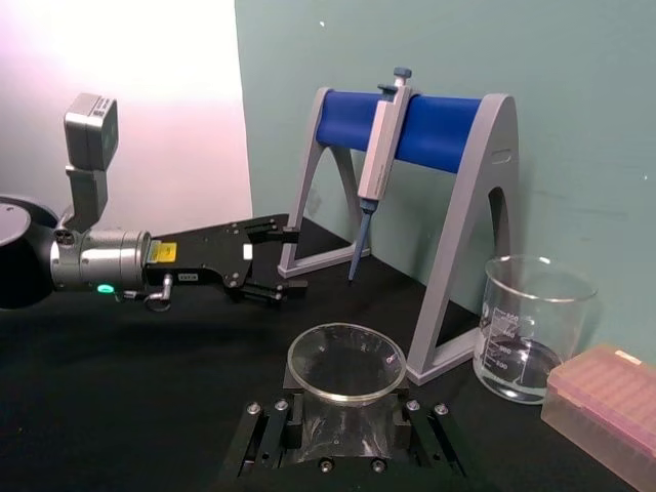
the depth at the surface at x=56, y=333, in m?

about 0.484 metres

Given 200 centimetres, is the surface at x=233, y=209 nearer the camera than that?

yes

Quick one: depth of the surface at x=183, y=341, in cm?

about 46.9 centimetres

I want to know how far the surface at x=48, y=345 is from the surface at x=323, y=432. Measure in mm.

about 450 millimetres

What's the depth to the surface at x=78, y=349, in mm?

about 456 millimetres

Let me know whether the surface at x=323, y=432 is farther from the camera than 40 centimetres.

no

